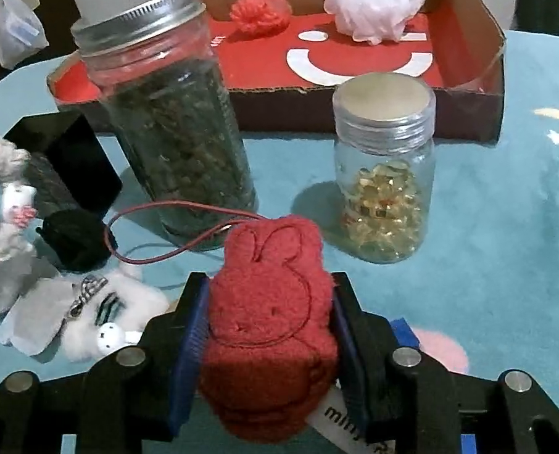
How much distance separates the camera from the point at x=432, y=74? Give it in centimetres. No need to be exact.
28

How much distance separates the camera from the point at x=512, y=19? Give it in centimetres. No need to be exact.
99

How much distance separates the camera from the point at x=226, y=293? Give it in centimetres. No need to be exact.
11

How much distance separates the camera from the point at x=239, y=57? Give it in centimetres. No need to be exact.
35

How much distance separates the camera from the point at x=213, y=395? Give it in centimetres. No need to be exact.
10

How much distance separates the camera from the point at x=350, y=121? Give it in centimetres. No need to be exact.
13

